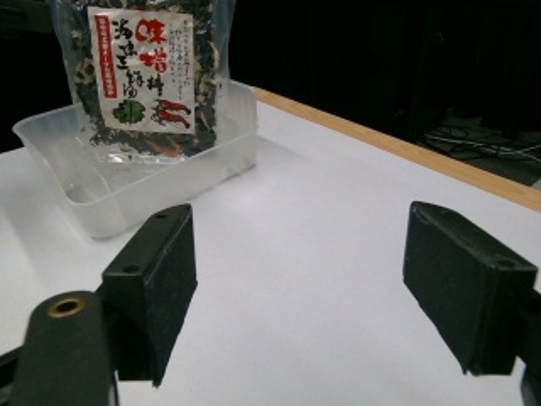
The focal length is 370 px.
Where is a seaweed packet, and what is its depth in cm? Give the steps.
Position in the image: (144, 46)
Edges: (70, 82), (225, 82)
Apparent span = 225 - 70 = 155 px
Physical span ≈ 15.4 cm
Depth = focal length × physical span / apparent span = 370 × 15.4 / 155 = 36.8 cm
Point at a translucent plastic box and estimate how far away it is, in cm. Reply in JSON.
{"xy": [110, 198], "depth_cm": 34.2}
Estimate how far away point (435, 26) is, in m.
1.41
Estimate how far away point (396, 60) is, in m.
1.54
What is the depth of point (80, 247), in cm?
35.4
